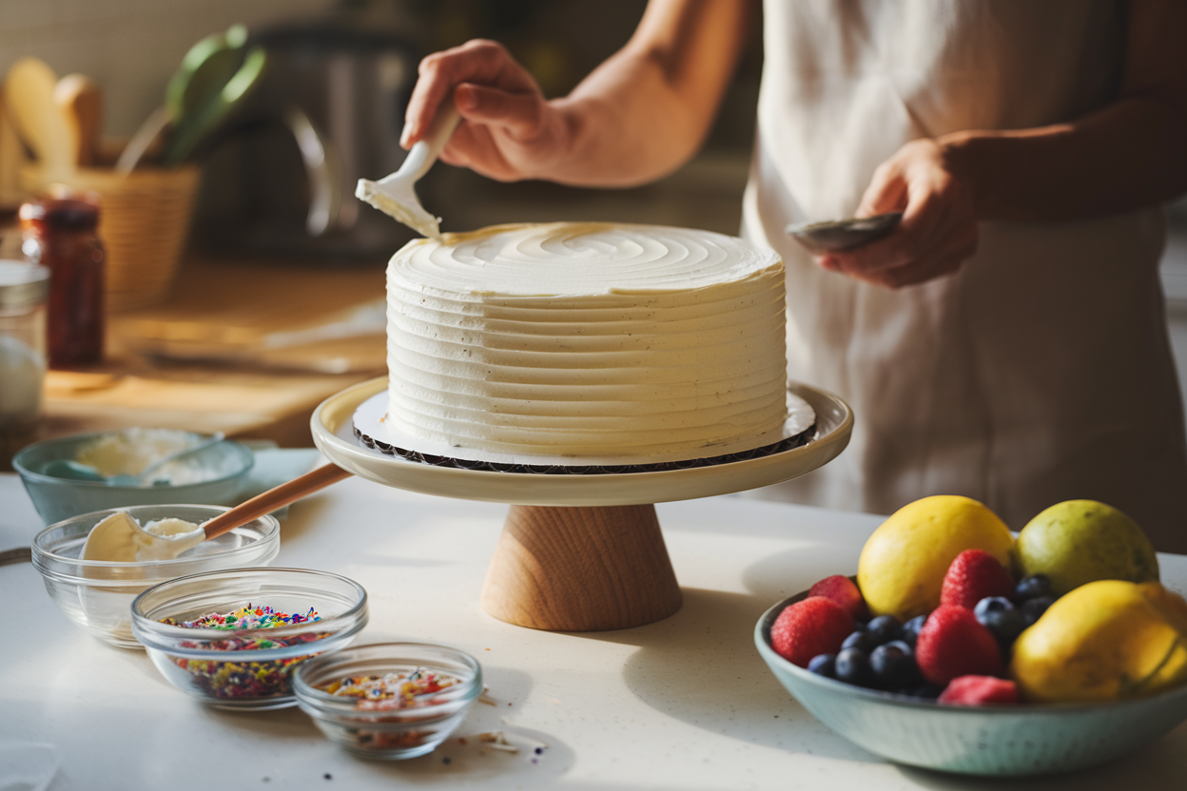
wondering how long the frosted cake at (585, 344) is
=> At full length, the frosted cake at (585, 344) measures close to 0.21 m.
What distance separates the frosted cake at (585, 344) from the camera?
=> Measured from the camera, the frosted cake at (585, 344) is 0.95 m away.
How long do you think the bowl of dried sprinkles at (245, 629) is?
=> Lengthwise, the bowl of dried sprinkles at (245, 629) comes in at around 0.11 m.
Measure longest side of the blue ceramic bowl at (109, 496).
=> From one end to the other, the blue ceramic bowl at (109, 496) is roughly 0.14 m.
Need the closer of the bowl of dried sprinkles at (245, 629) and the blue ceramic bowl at (109, 496) to the camera.
=> Measured from the camera, the closer of the bowl of dried sprinkles at (245, 629) and the blue ceramic bowl at (109, 496) is the bowl of dried sprinkles.
What's the range from the camera to the spoon in frosting at (189, 535)?
=> The camera is separated from the spoon in frosting at (189, 535) by 1.02 m.
